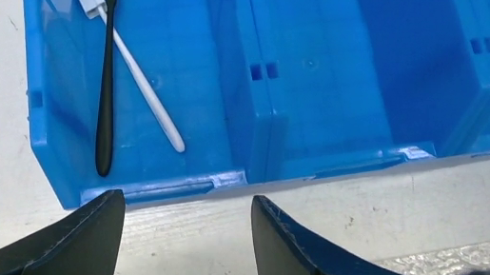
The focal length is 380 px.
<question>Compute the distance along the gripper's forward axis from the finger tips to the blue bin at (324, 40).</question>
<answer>about 24.1 centimeters</answer>
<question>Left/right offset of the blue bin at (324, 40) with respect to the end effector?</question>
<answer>right: 12.5 centimeters</answer>
